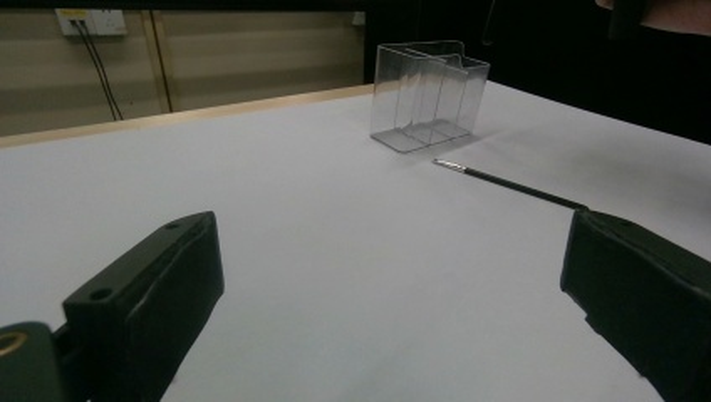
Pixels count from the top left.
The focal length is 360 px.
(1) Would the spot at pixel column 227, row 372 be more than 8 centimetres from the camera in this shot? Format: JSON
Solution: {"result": true}
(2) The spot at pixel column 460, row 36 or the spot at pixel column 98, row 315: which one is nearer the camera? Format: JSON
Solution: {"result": "spot at pixel column 98, row 315"}
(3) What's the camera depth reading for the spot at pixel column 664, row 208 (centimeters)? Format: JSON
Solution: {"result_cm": 33.2}
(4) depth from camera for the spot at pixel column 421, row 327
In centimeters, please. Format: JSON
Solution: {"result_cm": 19.9}
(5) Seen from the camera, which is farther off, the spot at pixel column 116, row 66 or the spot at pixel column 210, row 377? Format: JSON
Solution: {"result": "spot at pixel column 116, row 66"}
